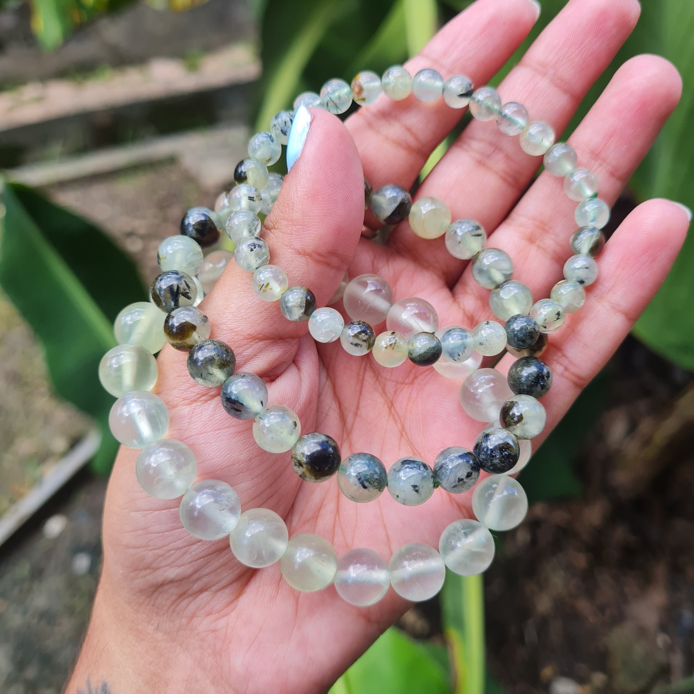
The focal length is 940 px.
Q1. Measure the width of the prehnite bead @ x=210, y=509 from the image.
A1. 0.4 inches.

Q2. Tell me how far into the scene the prehnite bead @ x=210, y=509 sits, measured from the camera.
A2. 6.0 inches.

Q3. Estimate depth: the dark mottled bead @ x=316, y=456.
A3. 6.0 inches.

